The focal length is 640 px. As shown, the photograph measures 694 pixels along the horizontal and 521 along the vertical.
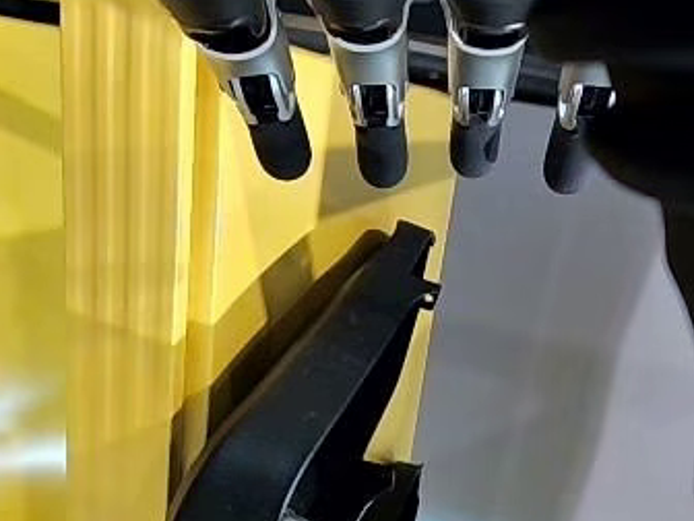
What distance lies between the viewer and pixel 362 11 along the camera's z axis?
12.8 cm

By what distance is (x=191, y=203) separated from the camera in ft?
0.738

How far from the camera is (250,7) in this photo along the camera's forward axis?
0.380 feet

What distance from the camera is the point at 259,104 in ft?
0.512

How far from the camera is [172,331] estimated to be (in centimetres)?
23.1

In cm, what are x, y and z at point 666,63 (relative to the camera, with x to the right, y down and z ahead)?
(2.6, -1.6, 5.4)

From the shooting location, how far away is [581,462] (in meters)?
0.980

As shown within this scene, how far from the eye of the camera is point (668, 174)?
0.186 feet

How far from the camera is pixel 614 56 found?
5.8 centimetres

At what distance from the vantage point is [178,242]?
223 mm
